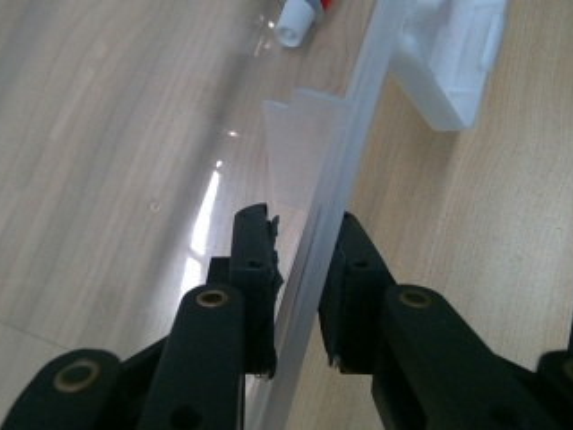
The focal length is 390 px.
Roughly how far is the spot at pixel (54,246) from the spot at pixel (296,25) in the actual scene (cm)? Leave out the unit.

14.8

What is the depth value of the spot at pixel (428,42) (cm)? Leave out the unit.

10.8

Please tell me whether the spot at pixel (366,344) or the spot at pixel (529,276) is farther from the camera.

spot at pixel (529,276)

